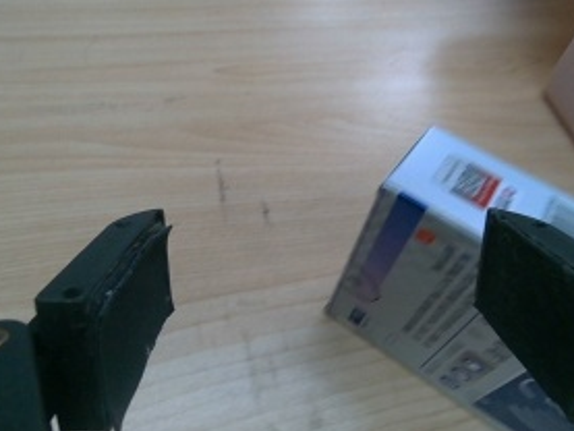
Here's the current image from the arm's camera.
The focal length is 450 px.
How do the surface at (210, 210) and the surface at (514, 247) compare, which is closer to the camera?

The nearer one is the surface at (514, 247).

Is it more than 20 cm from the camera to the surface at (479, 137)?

yep

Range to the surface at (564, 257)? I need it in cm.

About 7.7 cm from the camera.

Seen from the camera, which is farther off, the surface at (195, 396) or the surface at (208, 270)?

The surface at (208, 270), I'd say.

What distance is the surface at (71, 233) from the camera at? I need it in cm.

Looks like 20.9 cm.

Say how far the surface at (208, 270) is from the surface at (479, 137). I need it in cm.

Roughly 19.1 cm in a straight line.

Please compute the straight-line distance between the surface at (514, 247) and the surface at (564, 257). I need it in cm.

Around 1.1 cm, point to point.

